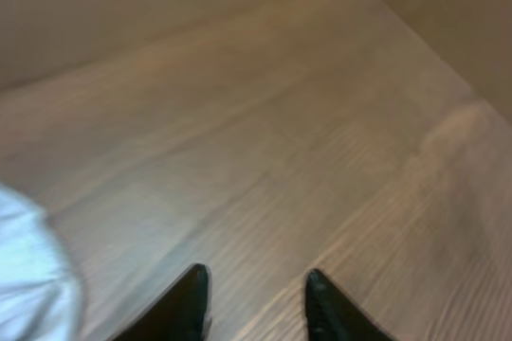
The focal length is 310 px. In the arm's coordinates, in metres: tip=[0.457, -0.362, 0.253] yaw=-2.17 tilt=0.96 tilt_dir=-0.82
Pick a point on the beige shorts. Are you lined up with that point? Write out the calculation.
Beige shorts: at (2, 265)
Where the gripper would land if lowered vertically: (183, 311)
Gap right in the image ~ -0.170 m
Gap up in the image ~ 0.035 m
Image right, in the arm's axes = (cos(yaw), sin(yaw)) = (cos(-2.17), sin(-2.17)) = (-0.564, -0.826)
Image up, in the arm's axes = (-sin(yaw), cos(yaw)) = (0.826, -0.564)
Move = gap right * image right + gap up * image up = -0.170 * (-0.564, -0.826) + 0.035 * (0.826, -0.564) = (0.125, 0.121) m
Target = tip + move = (0.457, -0.362) + (0.125, 0.121) = (0.582, -0.241) m
Length of the move = sqrt(0.125**2 + 0.121**2) = 0.174 m
Lined up (within 0.02 m)? 0.174 >= 0.02, so no
